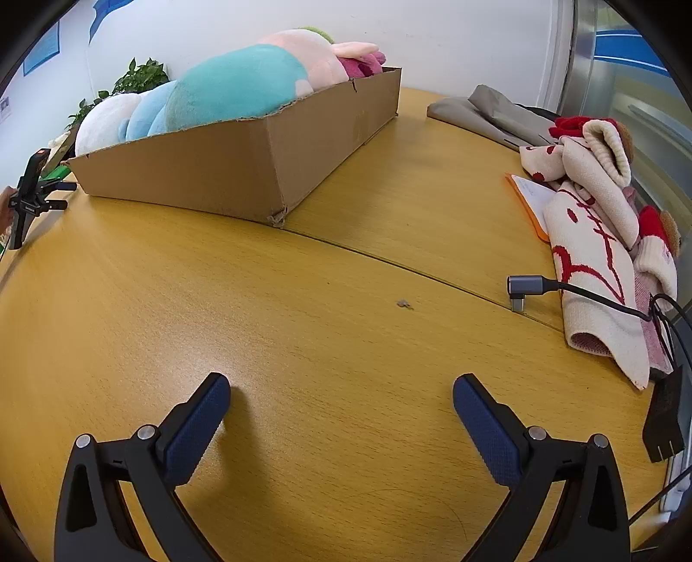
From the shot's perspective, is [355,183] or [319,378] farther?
[355,183]

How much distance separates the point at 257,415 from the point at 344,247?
4.34 inches

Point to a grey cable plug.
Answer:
(526, 290)

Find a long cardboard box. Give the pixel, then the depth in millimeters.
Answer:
(241,169), 150 millimeters

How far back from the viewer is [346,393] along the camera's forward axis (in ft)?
0.367

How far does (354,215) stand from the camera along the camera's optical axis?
0.186 meters

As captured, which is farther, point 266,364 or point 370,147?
point 370,147

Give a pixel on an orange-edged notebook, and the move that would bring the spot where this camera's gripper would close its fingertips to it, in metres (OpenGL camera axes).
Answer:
(530,199), offset (0.192, 0.137, -0.080)

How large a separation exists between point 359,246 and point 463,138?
12.20 inches

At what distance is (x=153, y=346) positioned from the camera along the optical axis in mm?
123

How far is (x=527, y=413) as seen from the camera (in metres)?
0.100

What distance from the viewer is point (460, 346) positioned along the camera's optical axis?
125 mm

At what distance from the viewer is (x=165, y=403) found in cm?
10.4

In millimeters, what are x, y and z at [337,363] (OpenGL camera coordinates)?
(-2, -31, -121)

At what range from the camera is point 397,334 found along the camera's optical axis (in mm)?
129

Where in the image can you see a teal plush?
[238,81]

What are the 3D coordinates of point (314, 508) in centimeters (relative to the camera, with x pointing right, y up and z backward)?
(-1.1, -8.5, -8.1)

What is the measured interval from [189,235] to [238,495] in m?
0.178

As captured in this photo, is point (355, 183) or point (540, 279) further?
point (355, 183)

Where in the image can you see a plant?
[133, 80]

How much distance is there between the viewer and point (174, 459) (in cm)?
5.5

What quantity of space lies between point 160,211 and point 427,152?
0.296m

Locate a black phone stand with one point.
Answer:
(27, 199)
